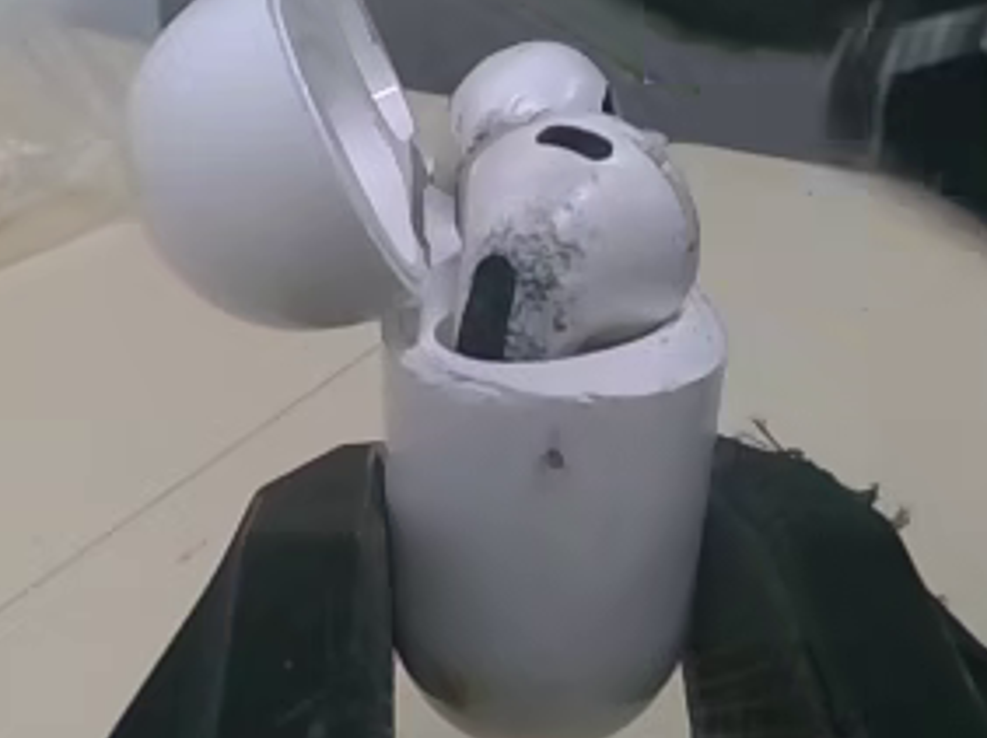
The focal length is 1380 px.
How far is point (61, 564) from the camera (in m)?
0.329
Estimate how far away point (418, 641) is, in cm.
8.4
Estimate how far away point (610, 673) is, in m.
0.081
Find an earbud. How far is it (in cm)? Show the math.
Pixel: (579, 225)
Edge pixels: (463, 236), (698, 236)
Span in pixels = 698 - 463 = 235 px
True span ~ 1.3 cm
Depth = focal length * true span / span in pixels = 1380 * 1.3 / 235 = 7.6 cm
